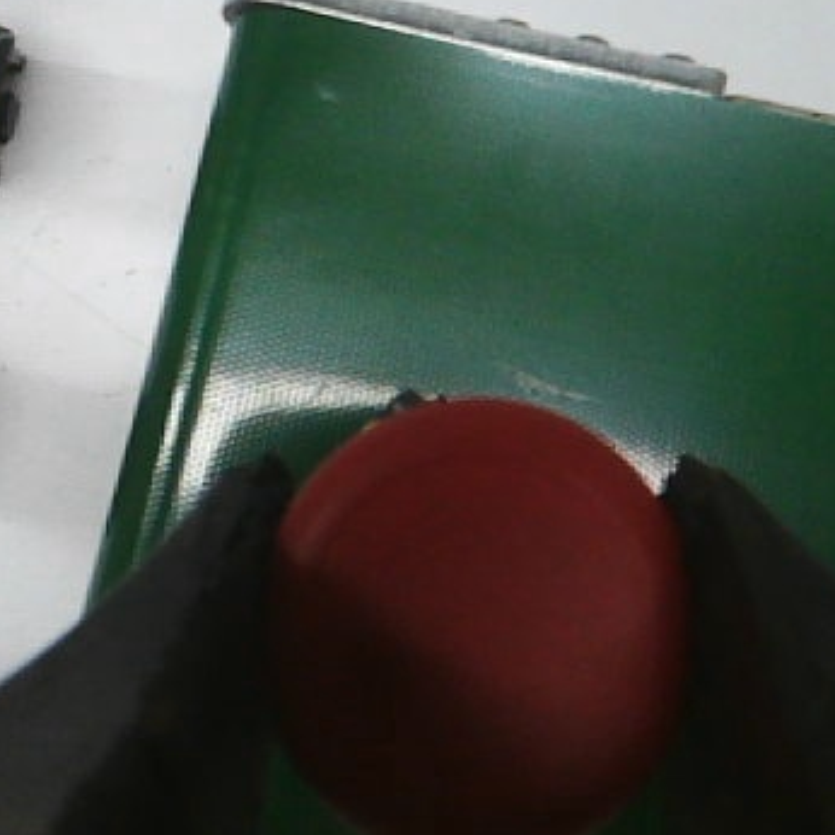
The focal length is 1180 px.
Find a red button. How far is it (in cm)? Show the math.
Pixel: (479, 655)
Edge pixels: (266, 633), (684, 633)
Apparent span = 684 - 266 = 418 px
Real span: about 3.8 cm
Depth = focal length * real span / apparent span = 1180 * 3.8 / 418 = 10.7 cm
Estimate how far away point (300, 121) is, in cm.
18.3
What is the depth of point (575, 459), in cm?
11.1
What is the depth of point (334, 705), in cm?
10.6
